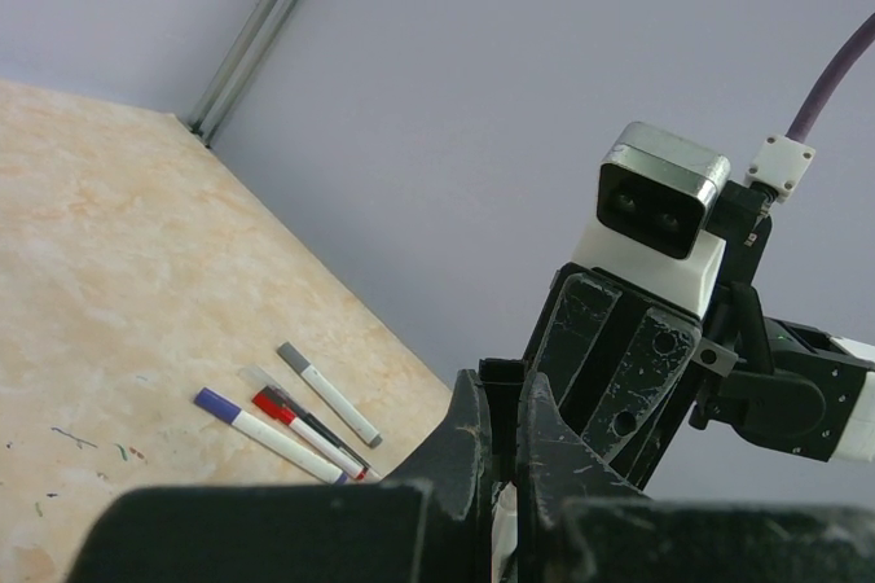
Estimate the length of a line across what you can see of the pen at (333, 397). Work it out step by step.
Real span ≈ 12.3 cm
Edge pixels: (281, 345), (379, 443)
Span in pixels = √((379 − 281)² + (443 − 345)²) = 139 px
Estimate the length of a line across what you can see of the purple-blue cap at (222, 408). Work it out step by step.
Real span ≈ 3.0 cm
Edge pixels: (198, 394), (236, 417)
Span in pixels = √((236 − 198)² + (417 − 394)²) = 44 px
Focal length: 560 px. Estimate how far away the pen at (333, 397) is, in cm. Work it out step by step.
Depth = focal length × real span ÷ span in pixels = 560 × 12.3 ÷ 139 = 49.6 cm
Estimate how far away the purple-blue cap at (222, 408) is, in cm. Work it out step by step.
Depth = focal length × real span ÷ span in pixels = 560 × 3.0 ÷ 44 = 38.2 cm
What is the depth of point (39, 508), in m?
0.276
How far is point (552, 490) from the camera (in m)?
0.074
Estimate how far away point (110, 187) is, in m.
0.505
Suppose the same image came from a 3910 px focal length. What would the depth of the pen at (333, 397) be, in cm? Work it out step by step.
Depth = focal length × real span ÷ span in pixels = 3910 × 12.3 ÷ 139 = 346.0 cm
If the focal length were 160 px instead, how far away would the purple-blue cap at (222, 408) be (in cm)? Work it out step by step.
Depth = focal length × real span ÷ span in pixels = 160 × 3.0 ÷ 44 = 10.9 cm
